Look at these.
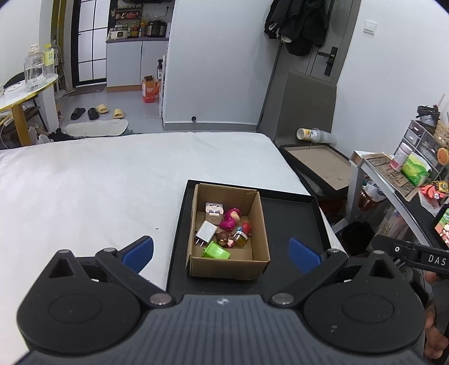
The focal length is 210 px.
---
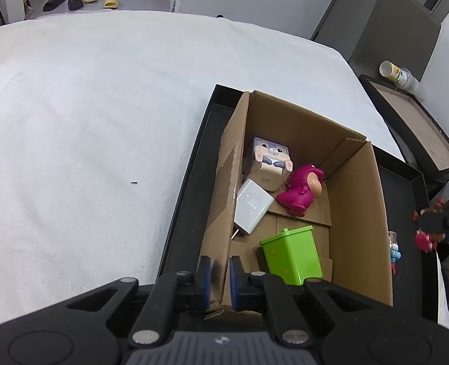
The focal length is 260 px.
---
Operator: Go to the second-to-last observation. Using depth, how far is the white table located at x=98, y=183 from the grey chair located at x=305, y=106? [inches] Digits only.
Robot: 40.4
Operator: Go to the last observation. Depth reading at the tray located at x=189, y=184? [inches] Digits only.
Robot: 10.9
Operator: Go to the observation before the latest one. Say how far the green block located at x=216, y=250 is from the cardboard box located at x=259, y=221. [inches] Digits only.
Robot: 4.6
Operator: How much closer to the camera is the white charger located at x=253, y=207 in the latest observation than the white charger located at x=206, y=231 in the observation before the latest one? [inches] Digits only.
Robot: 9.0
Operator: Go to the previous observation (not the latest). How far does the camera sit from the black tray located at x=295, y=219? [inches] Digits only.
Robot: 23.2
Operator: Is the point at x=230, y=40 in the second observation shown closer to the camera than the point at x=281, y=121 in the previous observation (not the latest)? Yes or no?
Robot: Yes.
